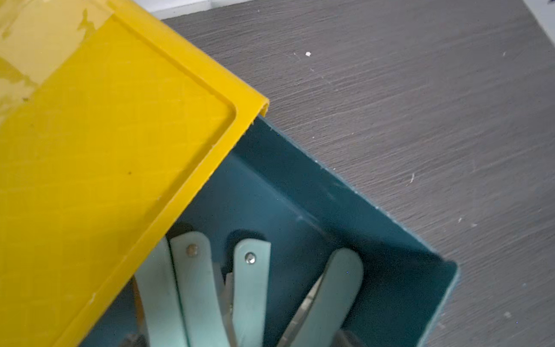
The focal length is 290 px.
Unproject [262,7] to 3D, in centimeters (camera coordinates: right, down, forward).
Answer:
(-2.8, -23.6, 45.1)

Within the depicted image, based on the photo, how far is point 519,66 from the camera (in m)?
0.511

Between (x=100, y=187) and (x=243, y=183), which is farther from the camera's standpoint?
(x=243, y=183)

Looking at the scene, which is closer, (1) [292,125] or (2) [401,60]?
(1) [292,125]

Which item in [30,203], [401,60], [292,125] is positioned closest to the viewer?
[30,203]

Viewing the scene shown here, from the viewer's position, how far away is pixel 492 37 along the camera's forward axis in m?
0.522

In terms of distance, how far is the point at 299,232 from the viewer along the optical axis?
18.4 centimetres

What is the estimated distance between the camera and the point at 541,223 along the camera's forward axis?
0.421 meters

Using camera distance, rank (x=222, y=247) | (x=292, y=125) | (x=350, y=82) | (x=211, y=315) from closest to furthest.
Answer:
(x=211, y=315), (x=222, y=247), (x=292, y=125), (x=350, y=82)

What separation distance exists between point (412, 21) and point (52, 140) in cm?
53.9

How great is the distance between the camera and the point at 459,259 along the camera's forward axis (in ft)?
1.245

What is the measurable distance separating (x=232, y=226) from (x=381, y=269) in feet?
0.288

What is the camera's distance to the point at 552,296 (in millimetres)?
390

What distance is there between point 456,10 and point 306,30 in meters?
0.258

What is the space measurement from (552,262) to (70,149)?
525 mm

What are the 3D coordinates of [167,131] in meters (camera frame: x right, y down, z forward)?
(-0.045, -0.016, 0.112)

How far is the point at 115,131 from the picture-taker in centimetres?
10.7

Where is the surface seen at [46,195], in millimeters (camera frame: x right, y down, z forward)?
(-85, 7, 93)

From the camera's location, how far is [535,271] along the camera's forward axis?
39.6cm

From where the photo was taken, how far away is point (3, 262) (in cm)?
8.4

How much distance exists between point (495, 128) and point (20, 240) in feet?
1.785

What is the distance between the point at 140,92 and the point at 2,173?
58mm

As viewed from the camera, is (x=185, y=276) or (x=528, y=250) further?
(x=528, y=250)
